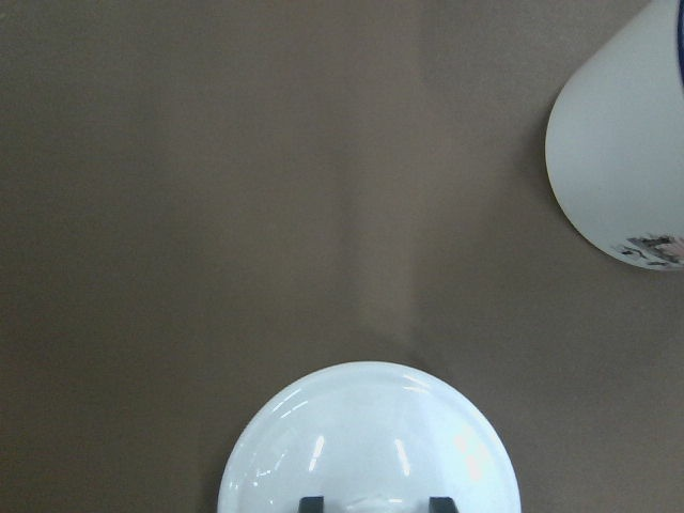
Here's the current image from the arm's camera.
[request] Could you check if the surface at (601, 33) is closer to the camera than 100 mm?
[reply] No.
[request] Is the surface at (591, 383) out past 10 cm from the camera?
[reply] Yes.
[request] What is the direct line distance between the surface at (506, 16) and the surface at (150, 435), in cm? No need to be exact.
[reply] 23 cm.
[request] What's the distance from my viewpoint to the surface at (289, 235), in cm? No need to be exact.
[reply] 21 cm.
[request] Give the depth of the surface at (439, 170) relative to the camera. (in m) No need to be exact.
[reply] 0.21 m.
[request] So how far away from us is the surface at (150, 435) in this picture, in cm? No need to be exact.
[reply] 20 cm.
